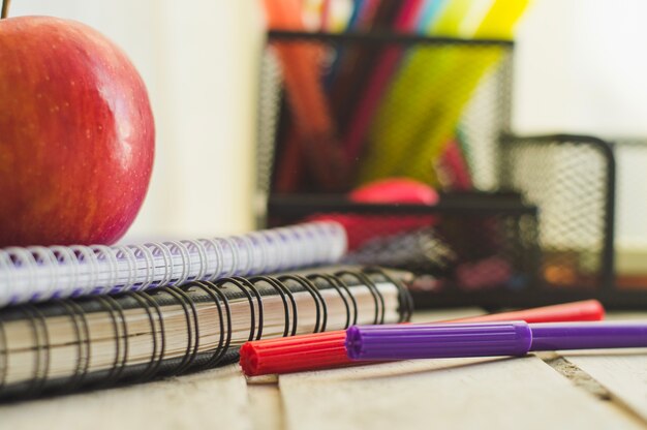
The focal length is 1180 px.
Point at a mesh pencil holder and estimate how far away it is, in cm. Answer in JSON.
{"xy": [443, 150], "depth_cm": 57.8}
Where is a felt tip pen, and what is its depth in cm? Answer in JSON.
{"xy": [336, 349], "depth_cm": 34.4}
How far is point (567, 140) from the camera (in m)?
0.51
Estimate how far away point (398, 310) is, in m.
0.40
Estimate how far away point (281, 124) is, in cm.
58.7
